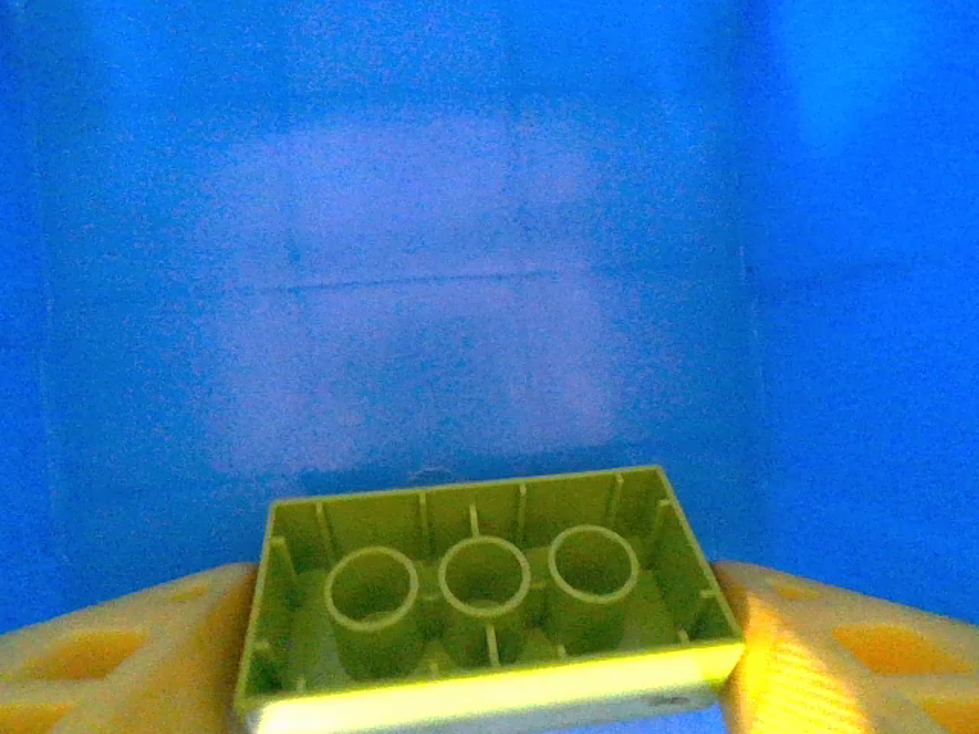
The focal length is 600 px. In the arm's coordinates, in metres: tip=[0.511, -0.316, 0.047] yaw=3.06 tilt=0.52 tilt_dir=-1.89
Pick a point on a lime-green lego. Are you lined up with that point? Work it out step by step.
Lime-green lego: at (487, 612)
Where the gripper would land: (485, 596)
Offset right in the picture ≈ -0.002 m
Offset up in the picture ≈ 0.003 m
Picture right, in the arm's axes = (cos(yaw), sin(yaw)) = (cos(3.06), sin(3.06)) = (-0.997, 0.082)
Picture up, in the arm's axes = (-sin(yaw), cos(yaw)) = (-0.082, -0.997)
Move = offset right * picture right + offset up * picture up = -0.002 * (-0.997, 0.082) + 0.003 * (-0.082, -0.997) = (0.002, -0.003) m
New position = tip + move = (0.511, -0.316) + (0.002, -0.003) = (0.513, -0.319) m
Length of the move = sqrt(0.002^2 + (-0.003)^2) = 0.004 m
Lined up (within 0.02 m)? 0.004 < 0.02, so yes
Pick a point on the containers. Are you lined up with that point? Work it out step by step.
Containers: at (459, 230)
Where the gripper would land: (485, 596)
Offset right in the picture ≈ -0.002 m
Offset up in the picture ≈ 0.061 m
Picture right, in the arm's axes = (cos(yaw), sin(yaw)) = (cos(3.06), sin(3.06)) = (-0.997, 0.082)
Picture up, in the arm's axes = (-sin(yaw), cos(yaw)) = (-0.082, -0.997)
Move = offset right * picture right + offset up * picture up = -0.002 * (-0.997, 0.082) + 0.061 * (-0.082, -0.997) = (-0.003, -0.061) m
New position = tip + move = (0.511, -0.316) + (-0.003, -0.061) = (0.508, -0.377) m
Length of the move = sqrt((-0.003)^2 + (-0.061)^2) = 0.061 m
Lined up (within 0.02 m)? 0.061 >= 0.02, so no
